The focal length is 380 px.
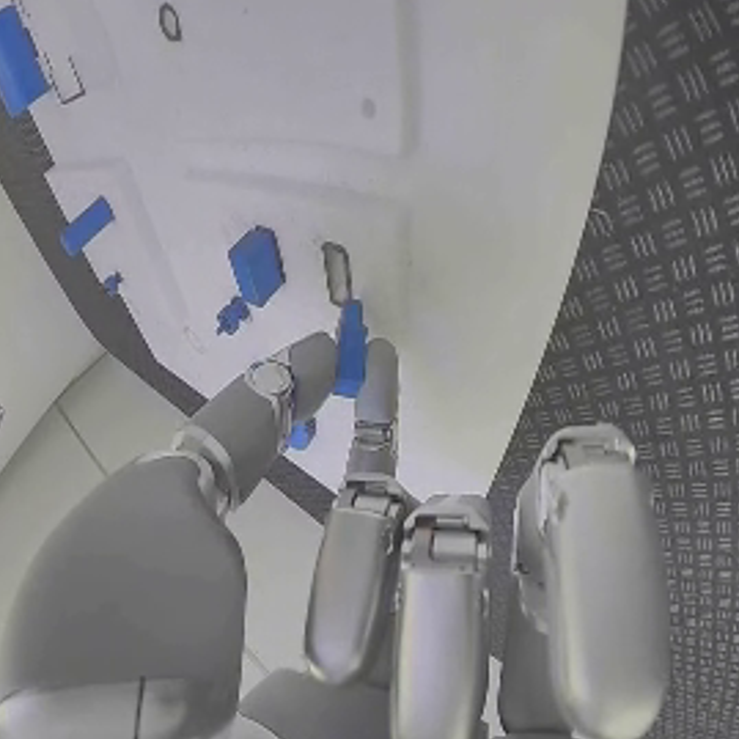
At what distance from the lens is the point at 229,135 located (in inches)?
4.93

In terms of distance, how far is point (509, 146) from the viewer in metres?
0.087

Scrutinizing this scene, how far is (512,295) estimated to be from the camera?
0.111 m

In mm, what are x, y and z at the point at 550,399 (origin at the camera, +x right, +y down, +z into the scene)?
(66, 7, 129)

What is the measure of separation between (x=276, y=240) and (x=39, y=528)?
1347 millimetres

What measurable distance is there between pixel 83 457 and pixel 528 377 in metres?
1.361

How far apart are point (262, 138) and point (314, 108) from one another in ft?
0.088

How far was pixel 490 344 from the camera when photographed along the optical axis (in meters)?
0.126

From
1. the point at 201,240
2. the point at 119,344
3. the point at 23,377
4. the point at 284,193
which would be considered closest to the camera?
the point at 284,193

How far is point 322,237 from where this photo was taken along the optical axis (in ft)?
0.433

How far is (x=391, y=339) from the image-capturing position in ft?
0.478

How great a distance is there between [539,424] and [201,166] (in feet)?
0.537

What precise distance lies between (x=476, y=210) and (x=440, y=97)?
0.026 metres

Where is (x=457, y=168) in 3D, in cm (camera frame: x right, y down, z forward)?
(2.5, -4.4, 9.8)

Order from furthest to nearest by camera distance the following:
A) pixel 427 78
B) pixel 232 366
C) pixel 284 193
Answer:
pixel 232 366 > pixel 284 193 > pixel 427 78

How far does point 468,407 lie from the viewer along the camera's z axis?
14.9 cm

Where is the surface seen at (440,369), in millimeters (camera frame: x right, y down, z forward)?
(28, 0, 145)

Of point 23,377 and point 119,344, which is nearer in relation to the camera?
point 119,344

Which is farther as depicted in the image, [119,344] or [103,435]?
[103,435]

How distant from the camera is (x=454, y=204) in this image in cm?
10.4

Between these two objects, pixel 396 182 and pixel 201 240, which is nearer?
pixel 396 182

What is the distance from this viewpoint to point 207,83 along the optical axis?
115 millimetres

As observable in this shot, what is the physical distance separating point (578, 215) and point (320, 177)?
0.078 m
